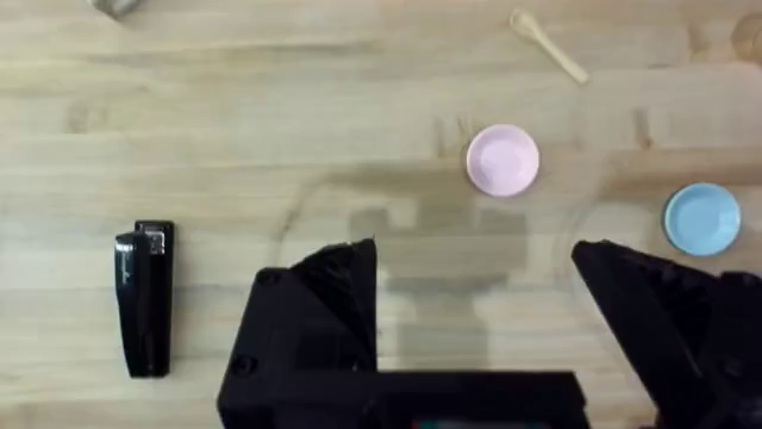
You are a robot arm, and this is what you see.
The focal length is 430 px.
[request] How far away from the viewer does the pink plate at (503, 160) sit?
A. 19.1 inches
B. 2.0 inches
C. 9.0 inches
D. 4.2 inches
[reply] A. 19.1 inches
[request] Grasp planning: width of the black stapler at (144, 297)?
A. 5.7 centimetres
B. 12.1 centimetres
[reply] A. 5.7 centimetres
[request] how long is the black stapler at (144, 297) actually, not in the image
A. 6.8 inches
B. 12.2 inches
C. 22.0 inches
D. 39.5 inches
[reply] A. 6.8 inches
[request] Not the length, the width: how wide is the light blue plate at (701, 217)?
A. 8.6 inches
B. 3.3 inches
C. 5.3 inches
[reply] B. 3.3 inches
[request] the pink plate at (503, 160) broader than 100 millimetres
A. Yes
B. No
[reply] B. No
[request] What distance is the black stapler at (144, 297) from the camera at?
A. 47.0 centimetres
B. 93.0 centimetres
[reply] A. 47.0 centimetres
